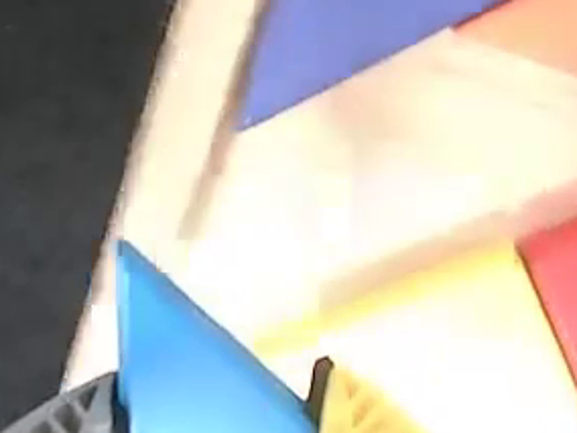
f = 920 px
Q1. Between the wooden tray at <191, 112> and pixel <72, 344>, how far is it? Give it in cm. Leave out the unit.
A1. 4.6

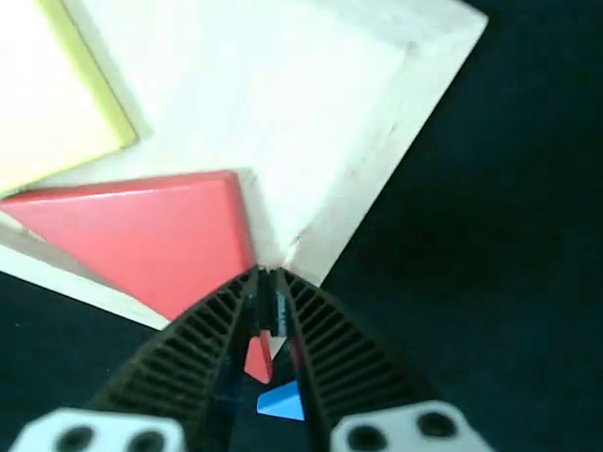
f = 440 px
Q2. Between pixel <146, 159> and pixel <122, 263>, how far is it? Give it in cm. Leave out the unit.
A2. 3.6

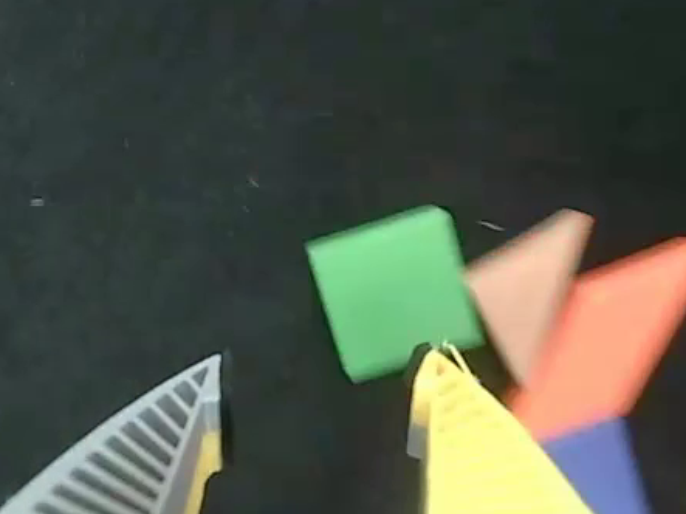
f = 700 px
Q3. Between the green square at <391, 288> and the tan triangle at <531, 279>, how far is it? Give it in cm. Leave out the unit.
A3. 3.5

